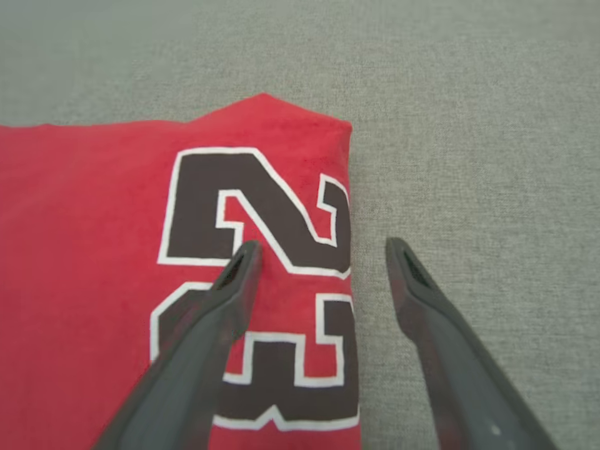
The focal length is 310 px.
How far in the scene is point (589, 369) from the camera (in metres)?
0.111

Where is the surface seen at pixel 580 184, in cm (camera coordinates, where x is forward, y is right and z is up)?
(14.5, 14.0, 2.0)

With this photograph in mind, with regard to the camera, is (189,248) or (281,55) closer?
(189,248)

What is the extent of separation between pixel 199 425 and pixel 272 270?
0.051 meters

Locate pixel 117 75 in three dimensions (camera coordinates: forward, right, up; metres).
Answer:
(0.229, -0.135, 0.110)

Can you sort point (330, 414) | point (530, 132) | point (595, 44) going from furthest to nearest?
point (595, 44)
point (530, 132)
point (330, 414)

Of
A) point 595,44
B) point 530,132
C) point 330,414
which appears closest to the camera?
point 330,414

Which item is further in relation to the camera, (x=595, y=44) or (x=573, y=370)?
(x=595, y=44)

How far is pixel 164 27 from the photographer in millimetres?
263

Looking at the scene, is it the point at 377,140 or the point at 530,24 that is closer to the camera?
the point at 377,140

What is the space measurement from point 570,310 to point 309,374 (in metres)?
0.111

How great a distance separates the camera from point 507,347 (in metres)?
0.117

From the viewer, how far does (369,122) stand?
0.579 feet

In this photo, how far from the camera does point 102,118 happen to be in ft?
0.672

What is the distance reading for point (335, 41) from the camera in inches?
8.71

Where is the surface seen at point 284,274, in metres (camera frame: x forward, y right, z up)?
(0.105, -0.005, -0.017)

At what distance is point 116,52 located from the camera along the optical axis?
248 mm

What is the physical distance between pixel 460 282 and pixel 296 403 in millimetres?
84

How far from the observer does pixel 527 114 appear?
0.552 feet

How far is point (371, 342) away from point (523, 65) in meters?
0.201

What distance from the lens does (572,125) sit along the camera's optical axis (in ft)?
0.530

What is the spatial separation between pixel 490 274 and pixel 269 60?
0.192 metres

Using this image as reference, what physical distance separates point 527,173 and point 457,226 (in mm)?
51
